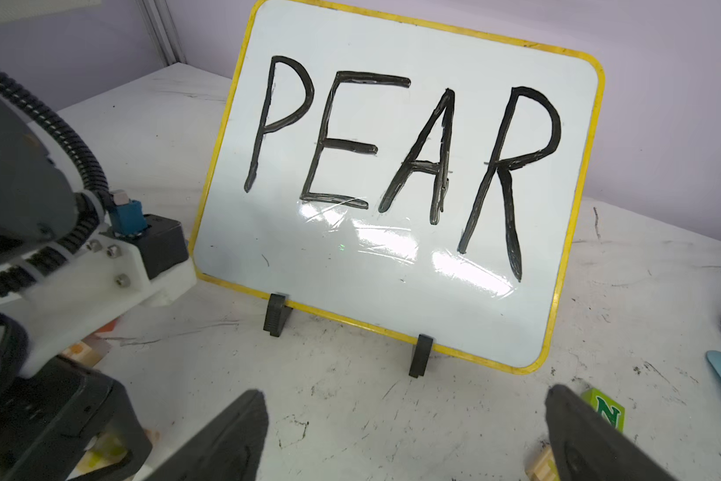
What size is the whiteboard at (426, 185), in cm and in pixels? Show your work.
Real span ≈ 35.0 cm
Edges: (217, 140), (575, 218)
Span in the image = √((575 - 217)² + (218 - 140)²) = 366 px
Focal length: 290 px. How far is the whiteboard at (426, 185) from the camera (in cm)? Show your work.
Distance from the camera = focal length × real span / span in the image = 290 × 35.0 / 366 = 27.7 cm
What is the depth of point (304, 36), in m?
0.29
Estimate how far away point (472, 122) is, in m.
0.28
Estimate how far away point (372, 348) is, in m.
0.29
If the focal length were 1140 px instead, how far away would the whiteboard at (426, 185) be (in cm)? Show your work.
Distance from the camera = focal length × real span / span in the image = 1140 × 35.0 / 366 = 109.0 cm
